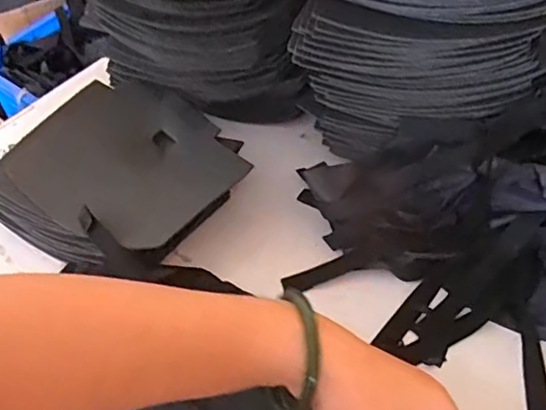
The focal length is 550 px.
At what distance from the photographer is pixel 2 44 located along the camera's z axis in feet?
3.365

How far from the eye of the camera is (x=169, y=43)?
0.617 meters

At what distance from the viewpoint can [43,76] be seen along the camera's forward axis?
1015mm

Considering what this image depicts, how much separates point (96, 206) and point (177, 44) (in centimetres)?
20.2

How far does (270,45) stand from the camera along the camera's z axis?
60.0 centimetres

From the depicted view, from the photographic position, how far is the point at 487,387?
0.484 meters

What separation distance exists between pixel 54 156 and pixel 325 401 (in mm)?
437

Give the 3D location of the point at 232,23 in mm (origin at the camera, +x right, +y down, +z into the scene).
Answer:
(-44, -195, 590)

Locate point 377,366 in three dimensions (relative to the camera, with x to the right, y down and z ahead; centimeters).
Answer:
(5.8, 9.0, 30.3)

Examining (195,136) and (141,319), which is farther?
(195,136)

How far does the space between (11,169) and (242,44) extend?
11.36 inches

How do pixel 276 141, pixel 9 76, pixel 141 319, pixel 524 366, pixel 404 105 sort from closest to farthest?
pixel 141 319 < pixel 524 366 < pixel 404 105 < pixel 276 141 < pixel 9 76

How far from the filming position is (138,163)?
602 millimetres

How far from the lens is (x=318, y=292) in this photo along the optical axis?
0.539 metres

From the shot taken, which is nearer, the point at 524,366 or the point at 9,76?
the point at 524,366

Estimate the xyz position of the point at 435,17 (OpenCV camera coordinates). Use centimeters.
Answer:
(14.6, -16.8, 49.2)

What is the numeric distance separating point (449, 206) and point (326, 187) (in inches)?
5.11

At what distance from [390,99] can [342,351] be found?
0.329 meters

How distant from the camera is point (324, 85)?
56.9 cm

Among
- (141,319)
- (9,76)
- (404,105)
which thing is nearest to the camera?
(141,319)

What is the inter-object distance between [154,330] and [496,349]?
0.360 meters

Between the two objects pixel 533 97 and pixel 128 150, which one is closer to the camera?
pixel 533 97

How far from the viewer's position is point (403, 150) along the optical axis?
565 millimetres
